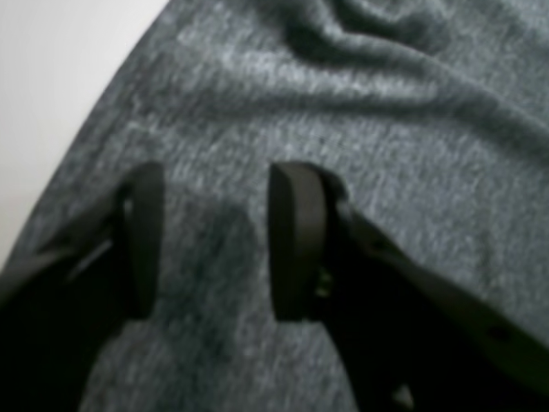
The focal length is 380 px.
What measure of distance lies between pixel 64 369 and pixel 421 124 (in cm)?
18.1

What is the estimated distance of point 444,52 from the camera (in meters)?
0.20

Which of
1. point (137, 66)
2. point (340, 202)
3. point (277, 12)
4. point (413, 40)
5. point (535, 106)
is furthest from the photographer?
point (535, 106)

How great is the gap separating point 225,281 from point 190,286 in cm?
1.3

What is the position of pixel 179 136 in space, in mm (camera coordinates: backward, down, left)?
(-129, -24, 34)

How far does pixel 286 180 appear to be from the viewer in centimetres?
9.8

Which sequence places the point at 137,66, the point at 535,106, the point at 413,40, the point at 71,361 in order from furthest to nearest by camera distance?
1. the point at 535,106
2. the point at 413,40
3. the point at 137,66
4. the point at 71,361

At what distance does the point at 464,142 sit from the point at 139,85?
0.17 metres

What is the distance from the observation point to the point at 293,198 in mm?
93

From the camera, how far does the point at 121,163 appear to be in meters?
0.12

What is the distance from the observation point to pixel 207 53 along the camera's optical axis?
132mm

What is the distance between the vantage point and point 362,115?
17.3 cm

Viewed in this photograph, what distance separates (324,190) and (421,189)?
0.11 meters

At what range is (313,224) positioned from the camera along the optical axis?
0.297ft

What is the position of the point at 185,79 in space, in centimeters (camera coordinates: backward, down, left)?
(-12.7, -4.3, 3.1)

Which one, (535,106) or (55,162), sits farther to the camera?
(535,106)

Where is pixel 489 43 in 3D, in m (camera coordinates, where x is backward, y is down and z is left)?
(-0.221, -0.087, -0.114)

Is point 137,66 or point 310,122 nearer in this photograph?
point 137,66

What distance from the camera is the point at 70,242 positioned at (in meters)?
0.07

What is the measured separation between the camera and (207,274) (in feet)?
0.43

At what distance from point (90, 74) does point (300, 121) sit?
83 mm

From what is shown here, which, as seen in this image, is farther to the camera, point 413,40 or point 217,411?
point 413,40

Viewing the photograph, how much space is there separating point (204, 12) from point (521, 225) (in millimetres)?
205
